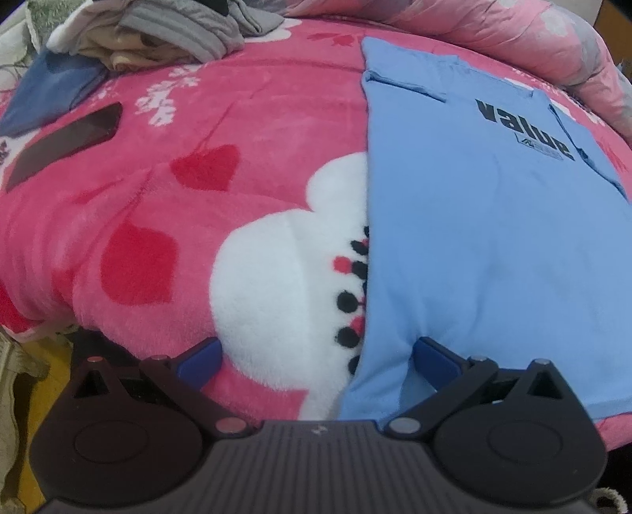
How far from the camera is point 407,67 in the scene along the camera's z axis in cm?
32.4

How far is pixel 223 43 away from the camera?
0.309m

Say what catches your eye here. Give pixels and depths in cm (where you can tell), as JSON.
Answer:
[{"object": "dark blue garment", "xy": [47, 87]}, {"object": "light blue T-shirt", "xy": [474, 221], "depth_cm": 18.8}, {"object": "pink flowered blanket", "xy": [166, 206], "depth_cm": 15.4}, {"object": "black phone-like slab", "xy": [66, 142]}]

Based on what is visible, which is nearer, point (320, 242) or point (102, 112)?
point (320, 242)

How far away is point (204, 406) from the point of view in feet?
0.219

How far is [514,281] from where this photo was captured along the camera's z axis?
0.164 metres

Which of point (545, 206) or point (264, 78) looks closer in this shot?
point (545, 206)

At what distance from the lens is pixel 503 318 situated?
0.492 feet

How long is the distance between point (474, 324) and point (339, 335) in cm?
7.8

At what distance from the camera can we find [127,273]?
5.17 inches

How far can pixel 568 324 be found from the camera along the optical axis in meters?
0.151

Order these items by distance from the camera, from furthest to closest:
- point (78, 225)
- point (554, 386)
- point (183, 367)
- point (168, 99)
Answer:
point (168, 99), point (78, 225), point (183, 367), point (554, 386)

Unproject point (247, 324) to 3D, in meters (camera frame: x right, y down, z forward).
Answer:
(-0.033, 0.026, 0.135)

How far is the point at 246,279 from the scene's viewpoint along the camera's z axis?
5.65 inches

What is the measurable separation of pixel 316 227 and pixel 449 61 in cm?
47.0

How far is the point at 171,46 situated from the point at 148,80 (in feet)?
0.235

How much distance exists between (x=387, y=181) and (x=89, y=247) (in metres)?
0.194

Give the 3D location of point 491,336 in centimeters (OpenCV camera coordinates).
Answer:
(9.9, 3.8, 14.4)
